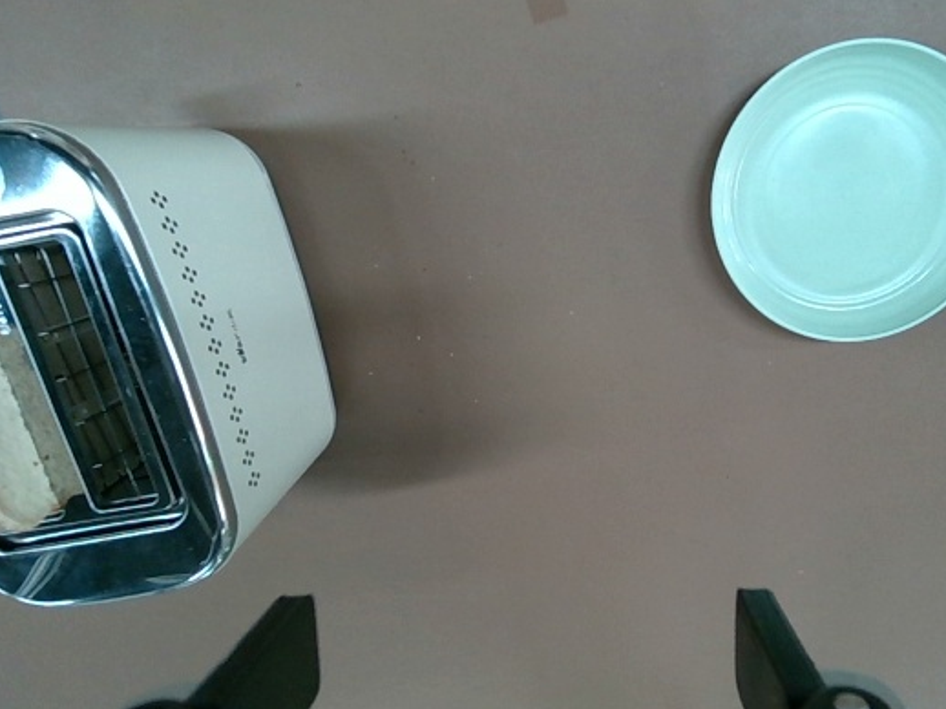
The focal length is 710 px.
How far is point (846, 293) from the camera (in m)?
0.503
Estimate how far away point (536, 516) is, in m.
0.564
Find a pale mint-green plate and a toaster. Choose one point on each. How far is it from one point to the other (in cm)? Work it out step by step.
Pale mint-green plate: pixel (864, 181), depth ≈ 48.5 cm
Toaster: pixel (157, 382), depth ≈ 34.7 cm
Gap across the image ≈ 42.5 cm
Depth gap = 48.5 - 34.7 = 13.8 cm
Distance = sqrt(gap across the image^2 + depth gap^2) = sqrt(42.5^2 + 13.8^2) = 44.7 cm
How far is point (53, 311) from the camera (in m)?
0.356
